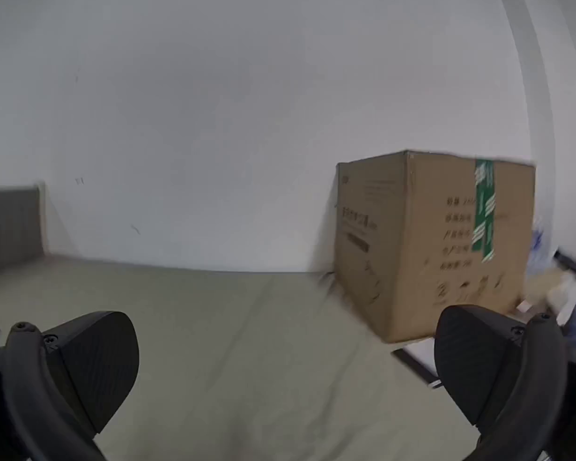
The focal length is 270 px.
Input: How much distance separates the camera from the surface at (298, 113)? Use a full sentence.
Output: The image puts the surface at (298, 113) at a depth of 1.095 m.
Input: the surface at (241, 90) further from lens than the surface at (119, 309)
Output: Yes.
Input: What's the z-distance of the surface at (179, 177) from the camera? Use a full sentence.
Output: The distance from the camera to the surface at (179, 177) is 1.100 m.
